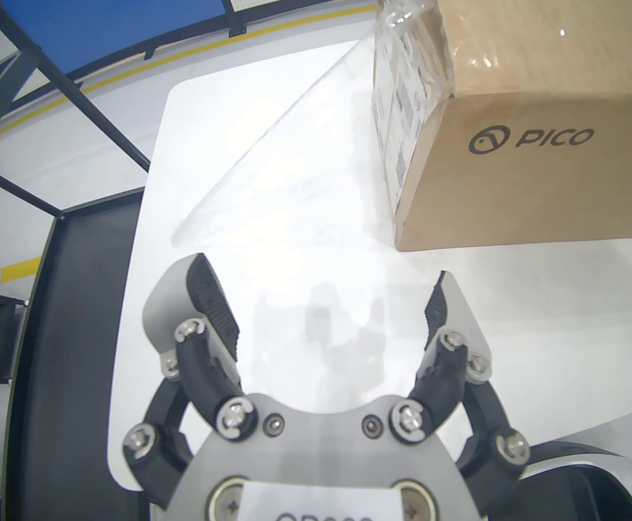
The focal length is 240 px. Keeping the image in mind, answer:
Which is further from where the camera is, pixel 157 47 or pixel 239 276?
pixel 157 47

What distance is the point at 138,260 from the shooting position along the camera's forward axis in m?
0.282

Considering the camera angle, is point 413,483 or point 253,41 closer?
point 413,483

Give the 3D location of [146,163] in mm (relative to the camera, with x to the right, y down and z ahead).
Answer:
(-404, -222, 520)

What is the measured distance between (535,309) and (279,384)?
243 mm

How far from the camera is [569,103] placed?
0.092 metres

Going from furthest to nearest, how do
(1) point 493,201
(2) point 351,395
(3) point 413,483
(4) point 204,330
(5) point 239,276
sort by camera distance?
(5) point 239,276 → (2) point 351,395 → (1) point 493,201 → (4) point 204,330 → (3) point 413,483

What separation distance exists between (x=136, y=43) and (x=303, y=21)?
1204mm

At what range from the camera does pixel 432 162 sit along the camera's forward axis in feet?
0.431

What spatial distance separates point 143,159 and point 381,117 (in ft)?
1.764

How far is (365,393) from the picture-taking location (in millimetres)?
202

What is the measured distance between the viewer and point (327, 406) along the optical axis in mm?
201

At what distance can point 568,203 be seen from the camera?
16.4 cm

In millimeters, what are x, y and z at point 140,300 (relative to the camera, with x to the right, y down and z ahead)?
(-209, 46, 261)

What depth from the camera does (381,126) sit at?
25.9 cm

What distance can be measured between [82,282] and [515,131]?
2.500 feet

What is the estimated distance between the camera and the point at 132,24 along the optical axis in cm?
140.7

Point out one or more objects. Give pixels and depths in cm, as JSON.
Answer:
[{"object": "cardboard box", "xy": [517, 173], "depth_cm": 13.7}, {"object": "white table", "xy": [280, 279], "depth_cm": 25.1}]
